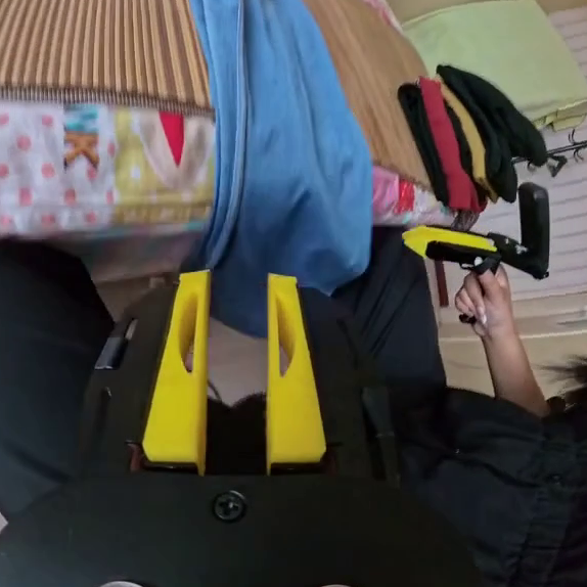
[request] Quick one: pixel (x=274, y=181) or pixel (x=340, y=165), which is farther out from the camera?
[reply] pixel (x=340, y=165)
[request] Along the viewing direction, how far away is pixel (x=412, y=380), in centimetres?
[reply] 44.0 cm
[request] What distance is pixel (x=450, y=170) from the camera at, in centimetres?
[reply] 64.9 cm
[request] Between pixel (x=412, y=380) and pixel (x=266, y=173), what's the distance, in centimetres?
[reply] 38.2 cm
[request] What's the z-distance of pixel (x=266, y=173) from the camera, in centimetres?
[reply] 24.9 cm
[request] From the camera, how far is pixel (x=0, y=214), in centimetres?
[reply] 11.8 cm
